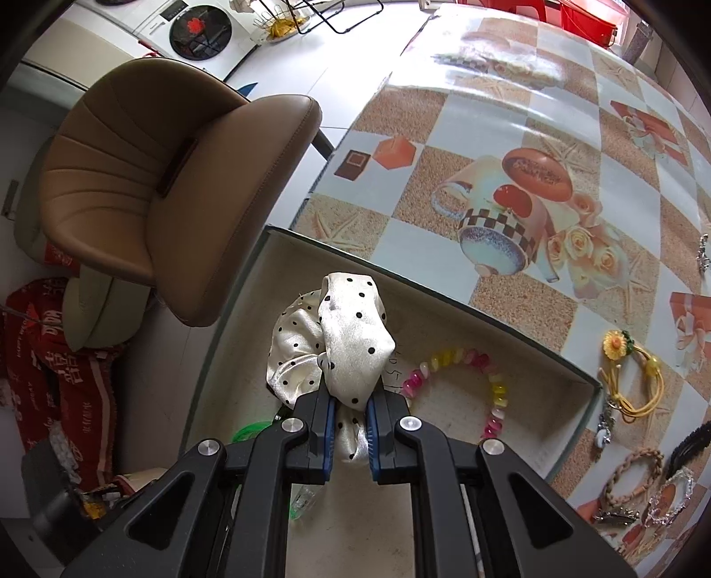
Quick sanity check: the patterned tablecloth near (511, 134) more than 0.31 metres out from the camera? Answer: No
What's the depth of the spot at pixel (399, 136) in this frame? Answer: About 0.177 metres
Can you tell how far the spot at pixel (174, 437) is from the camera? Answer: About 1.036 metres
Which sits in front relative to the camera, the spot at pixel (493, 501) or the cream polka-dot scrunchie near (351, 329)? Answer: The spot at pixel (493, 501)
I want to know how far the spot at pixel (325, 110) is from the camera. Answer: About 0.957 metres
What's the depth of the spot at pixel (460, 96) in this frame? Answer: About 0.162 metres
